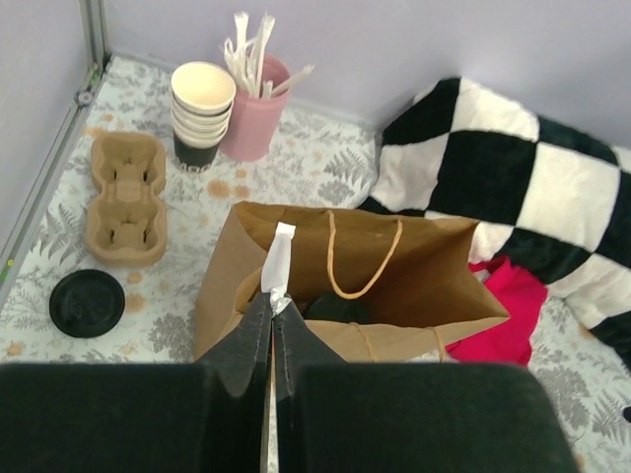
How far off is the point at (228, 54) from the point at (140, 193)?
a) 12.0 cm
b) 23.1 cm
Answer: b
How far off is the point at (455, 169) from the point at (60, 411)?
a) 38.3 cm
b) 151.2 cm
c) 76.1 cm
Answer: c
How far off is the point at (254, 224) from the point at (559, 162)?
a) 119.8 cm
b) 59.4 cm
Answer: b
How far away from the viewer does the point at (140, 193) sit?
a) 6.5 cm
b) 59.3 cm
c) 13.6 cm
d) 28.4 cm
Answer: b
How far is the point at (254, 224) from me, looking through this camera?
a) 55.7 cm
b) 37.5 cm
Answer: b
Where along the depth axis is the point at (60, 411), counting from the camera?
a) 3.0 cm
b) 1.4 cm
Answer: a
